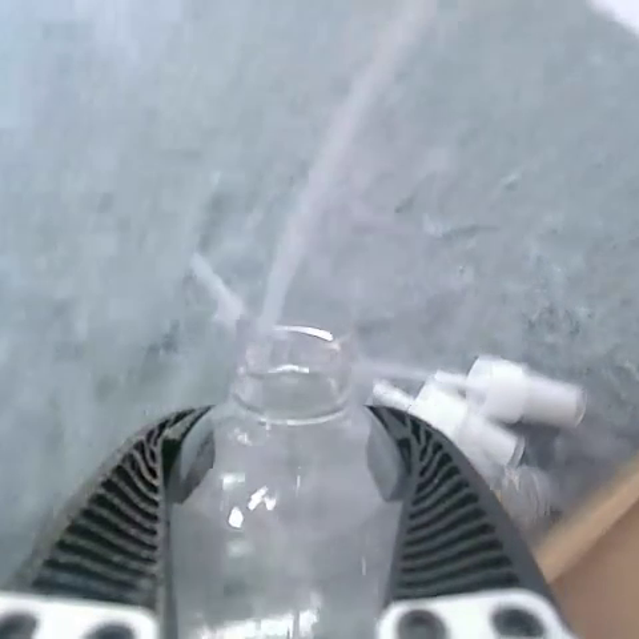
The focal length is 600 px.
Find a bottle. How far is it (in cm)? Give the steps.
Position in the image: (306, 518)
Endpoints: (169, 482), (401, 482)
Apparent size = 401 − 169 = 232 px
Real size ≈ 4.2 cm
Depth = focal length × real size ÷ apparent size = 600 × 4.2 ÷ 232 = 10.9 cm
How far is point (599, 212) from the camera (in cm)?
29.7
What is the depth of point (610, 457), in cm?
23.8
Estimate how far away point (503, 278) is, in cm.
27.1
